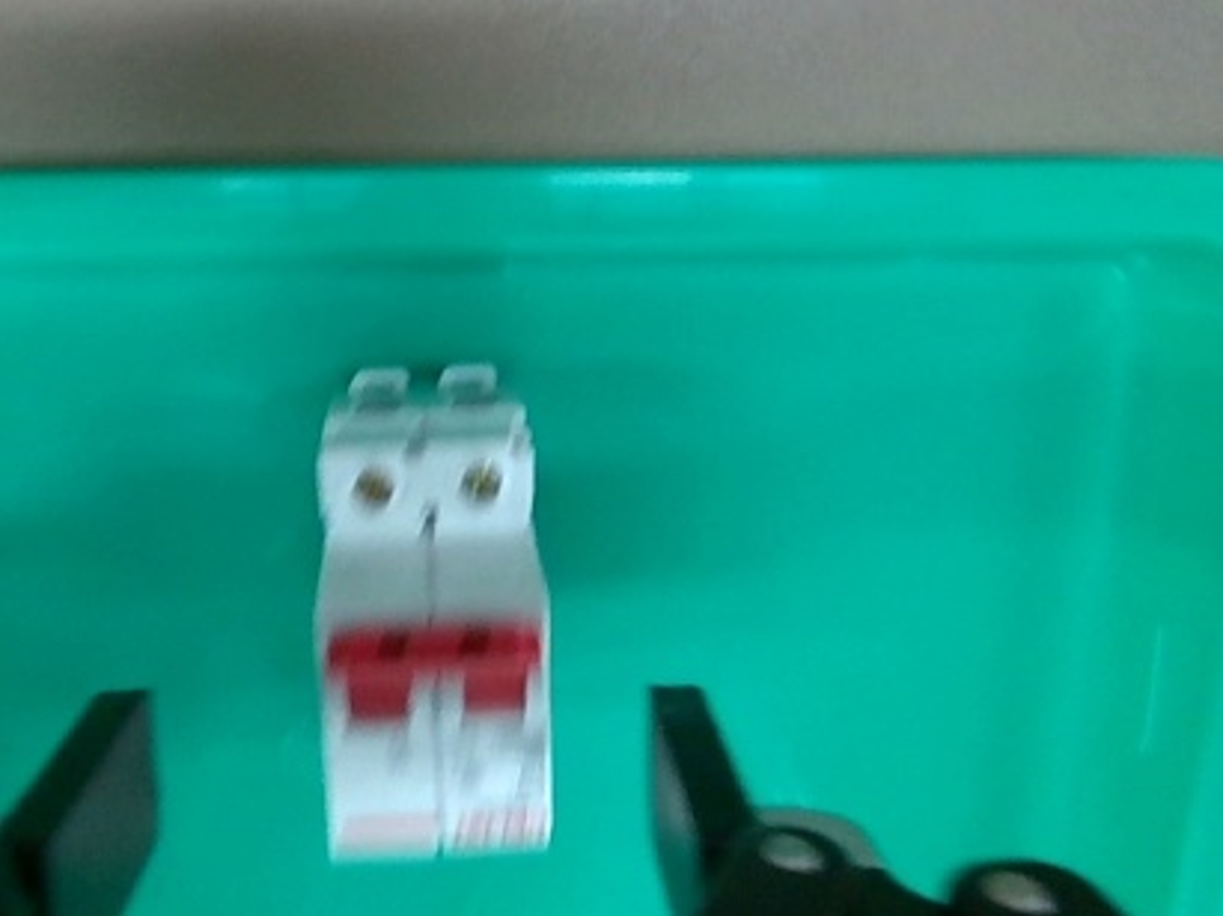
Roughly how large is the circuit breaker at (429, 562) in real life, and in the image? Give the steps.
True size ≈ 8.0 cm
Opposite edges: (422, 389), (441, 856)
Apparent size = √((441 − 422)² + (856 − 389)²) = 467 px
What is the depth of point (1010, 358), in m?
0.234
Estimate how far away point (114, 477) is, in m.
0.233
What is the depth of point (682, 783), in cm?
12.7
